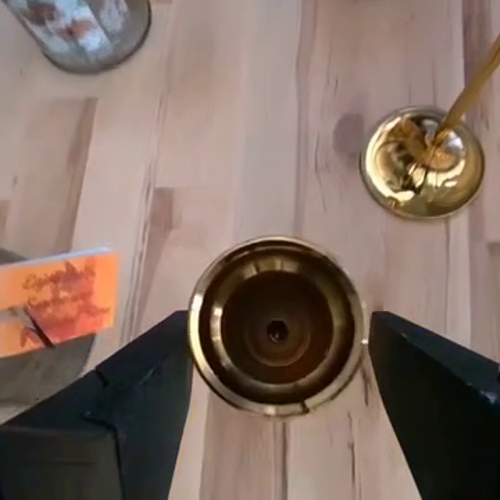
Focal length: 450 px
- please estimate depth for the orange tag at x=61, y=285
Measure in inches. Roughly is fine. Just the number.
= 7
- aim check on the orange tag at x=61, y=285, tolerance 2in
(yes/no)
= No
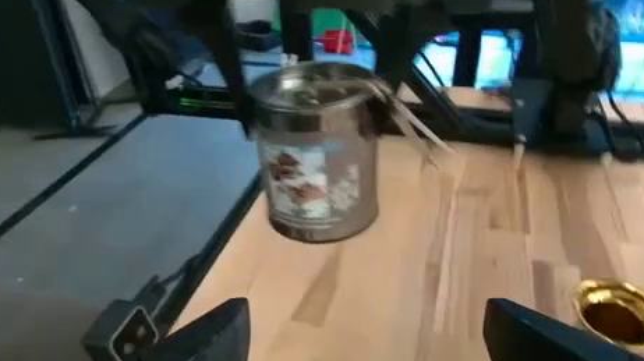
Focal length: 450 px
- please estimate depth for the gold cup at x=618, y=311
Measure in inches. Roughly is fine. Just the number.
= 7
